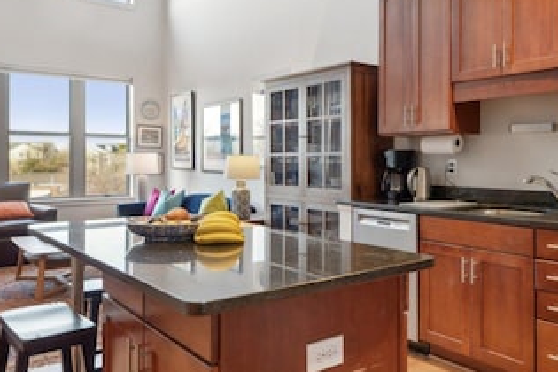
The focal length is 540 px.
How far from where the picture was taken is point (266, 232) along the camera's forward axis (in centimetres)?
238

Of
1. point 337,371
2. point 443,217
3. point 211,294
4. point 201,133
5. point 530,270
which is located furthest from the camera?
point 201,133

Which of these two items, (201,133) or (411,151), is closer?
(411,151)

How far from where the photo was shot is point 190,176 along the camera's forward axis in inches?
307

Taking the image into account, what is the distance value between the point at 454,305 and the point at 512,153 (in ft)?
3.54

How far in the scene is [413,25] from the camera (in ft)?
11.6

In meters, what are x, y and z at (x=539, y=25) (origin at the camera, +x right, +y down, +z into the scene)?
(1.43, -0.88, 2.77)

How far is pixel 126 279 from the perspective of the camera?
1525 mm

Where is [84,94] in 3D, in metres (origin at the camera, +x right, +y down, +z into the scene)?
(-2.69, -1.30, 7.97)

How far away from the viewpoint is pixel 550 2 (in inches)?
107

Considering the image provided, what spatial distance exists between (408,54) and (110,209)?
569 centimetres

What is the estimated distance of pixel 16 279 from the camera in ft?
18.2

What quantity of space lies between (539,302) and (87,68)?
6997 millimetres

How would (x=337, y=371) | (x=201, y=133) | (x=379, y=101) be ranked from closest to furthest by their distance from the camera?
(x=337, y=371) → (x=379, y=101) → (x=201, y=133)

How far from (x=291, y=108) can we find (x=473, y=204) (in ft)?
5.69

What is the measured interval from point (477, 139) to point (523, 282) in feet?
4.10

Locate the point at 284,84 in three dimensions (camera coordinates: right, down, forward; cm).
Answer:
(6, -86, 455)

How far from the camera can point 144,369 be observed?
66.7 inches

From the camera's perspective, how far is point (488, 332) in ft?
9.15

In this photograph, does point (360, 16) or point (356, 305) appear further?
point (360, 16)

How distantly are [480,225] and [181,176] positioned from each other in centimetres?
580

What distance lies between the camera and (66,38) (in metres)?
7.74

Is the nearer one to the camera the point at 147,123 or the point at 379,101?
the point at 379,101
